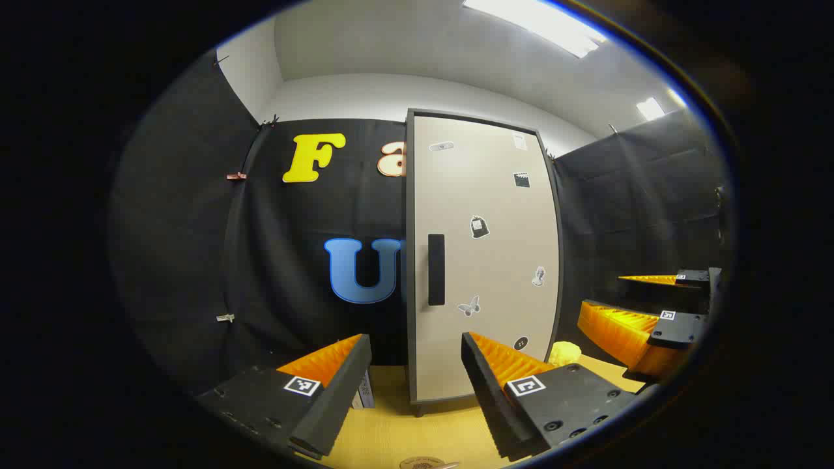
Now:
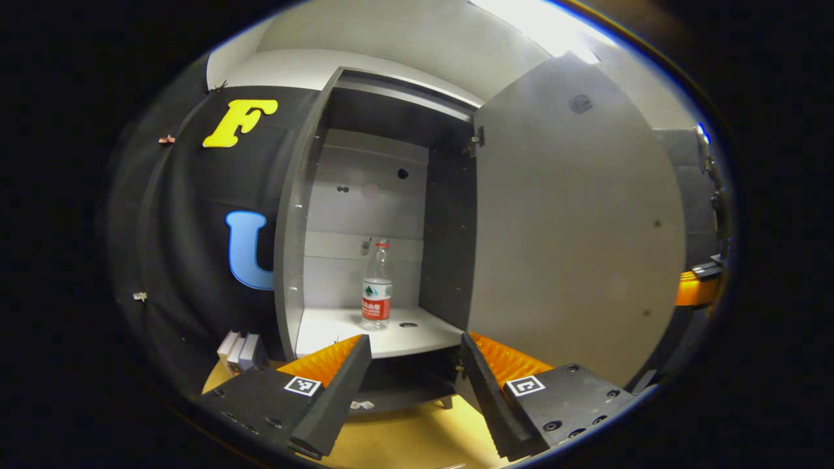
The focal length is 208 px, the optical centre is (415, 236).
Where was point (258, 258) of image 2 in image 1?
[358, 277]
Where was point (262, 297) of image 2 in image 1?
[369, 310]
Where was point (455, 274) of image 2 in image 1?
hidden
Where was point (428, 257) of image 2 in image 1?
hidden
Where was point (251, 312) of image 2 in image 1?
[351, 324]
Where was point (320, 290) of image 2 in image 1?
hidden
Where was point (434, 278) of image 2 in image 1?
hidden
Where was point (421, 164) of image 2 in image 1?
hidden
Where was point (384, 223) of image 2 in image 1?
hidden
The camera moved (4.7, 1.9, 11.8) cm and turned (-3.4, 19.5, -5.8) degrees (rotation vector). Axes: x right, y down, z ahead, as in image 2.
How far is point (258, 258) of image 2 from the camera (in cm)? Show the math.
Same point in image 1: (358, 277)
Lens distortion: too large to triangulate
Estimated depth ≈ 57.5 cm
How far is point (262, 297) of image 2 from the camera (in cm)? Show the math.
Same point in image 1: (369, 310)
Lens distortion: too large to triangulate
Estimated depth ≈ 56.3 cm
